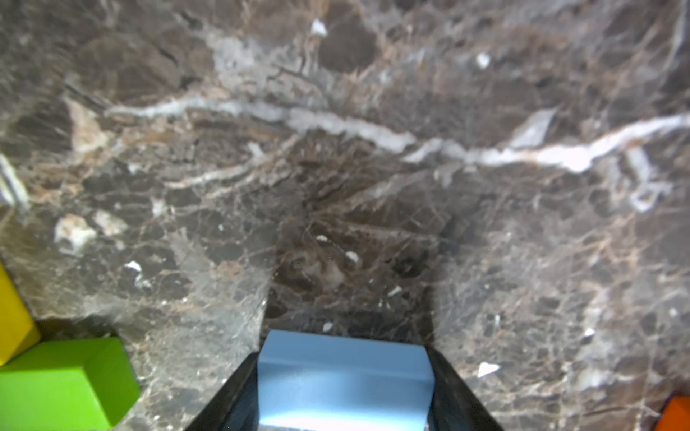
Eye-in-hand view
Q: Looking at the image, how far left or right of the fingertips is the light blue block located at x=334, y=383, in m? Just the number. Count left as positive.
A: +0.003
